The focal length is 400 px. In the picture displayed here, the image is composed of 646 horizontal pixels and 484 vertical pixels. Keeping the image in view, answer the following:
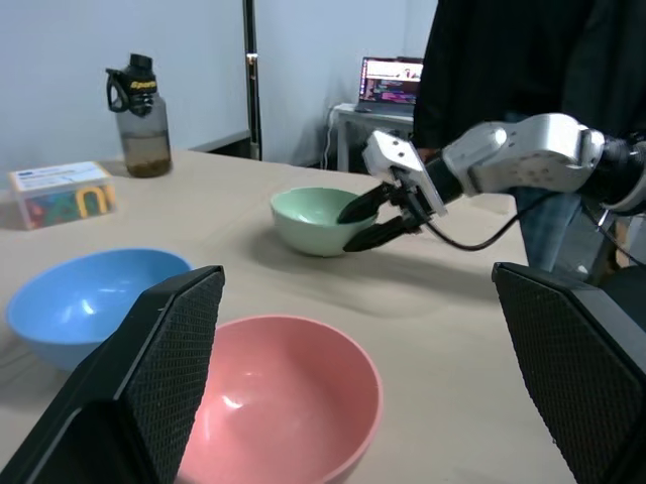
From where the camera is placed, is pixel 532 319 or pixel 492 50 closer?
pixel 532 319

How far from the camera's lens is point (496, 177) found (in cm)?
38.4

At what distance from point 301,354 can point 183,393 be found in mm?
223

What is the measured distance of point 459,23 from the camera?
855mm

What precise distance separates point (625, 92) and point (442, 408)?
851 mm

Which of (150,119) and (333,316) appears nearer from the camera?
(333,316)

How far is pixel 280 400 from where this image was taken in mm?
282

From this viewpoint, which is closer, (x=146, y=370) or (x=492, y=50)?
(x=146, y=370)

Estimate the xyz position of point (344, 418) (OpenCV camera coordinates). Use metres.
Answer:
(0.012, 0.111, 0.254)

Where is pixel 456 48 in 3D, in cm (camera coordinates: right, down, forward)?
(28.6, -43.0, 86.9)

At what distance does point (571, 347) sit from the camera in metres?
0.072

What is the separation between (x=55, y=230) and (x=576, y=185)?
2.002 ft

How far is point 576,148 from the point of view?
0.345 m

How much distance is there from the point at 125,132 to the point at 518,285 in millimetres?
730

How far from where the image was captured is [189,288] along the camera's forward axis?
82mm

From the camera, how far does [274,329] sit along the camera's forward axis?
29.5cm

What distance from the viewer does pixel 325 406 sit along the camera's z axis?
10.59 inches

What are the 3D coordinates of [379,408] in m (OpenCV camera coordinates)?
(0.030, 0.091, 0.222)

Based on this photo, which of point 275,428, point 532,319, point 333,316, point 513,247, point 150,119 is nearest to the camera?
point 532,319

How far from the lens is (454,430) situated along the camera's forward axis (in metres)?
0.269

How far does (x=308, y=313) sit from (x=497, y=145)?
0.237m

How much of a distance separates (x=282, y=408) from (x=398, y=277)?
21.1 centimetres

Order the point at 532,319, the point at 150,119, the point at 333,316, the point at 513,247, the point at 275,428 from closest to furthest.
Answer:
1. the point at 532,319
2. the point at 275,428
3. the point at 333,316
4. the point at 513,247
5. the point at 150,119
